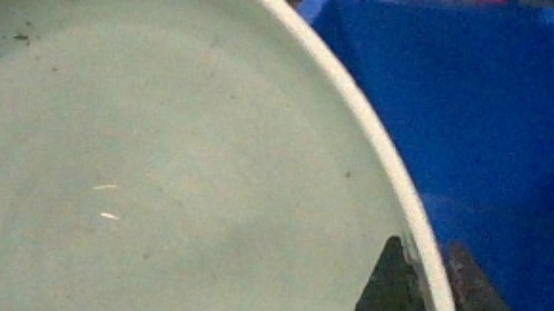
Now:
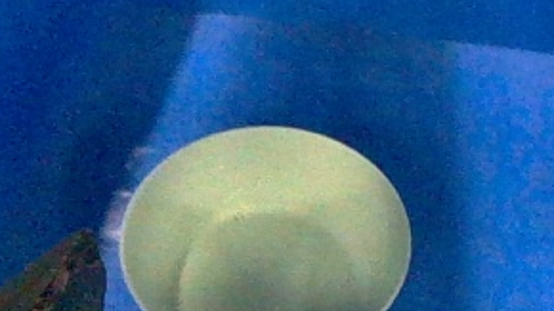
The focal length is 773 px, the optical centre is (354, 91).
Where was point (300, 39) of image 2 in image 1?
[483, 215]
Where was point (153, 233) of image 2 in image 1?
out of view
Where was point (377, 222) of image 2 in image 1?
out of view
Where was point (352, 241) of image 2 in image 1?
out of view
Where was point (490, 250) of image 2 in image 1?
out of view
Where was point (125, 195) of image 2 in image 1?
out of view
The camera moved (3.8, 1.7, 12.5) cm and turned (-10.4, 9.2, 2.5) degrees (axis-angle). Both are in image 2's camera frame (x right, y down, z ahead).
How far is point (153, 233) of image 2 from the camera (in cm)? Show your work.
In image 1: out of view, so can't triangulate
Depth by eye ≈ 34.0 cm
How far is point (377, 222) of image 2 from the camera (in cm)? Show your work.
In image 1: out of view, so can't triangulate
Depth by eye ≈ 36.3 cm
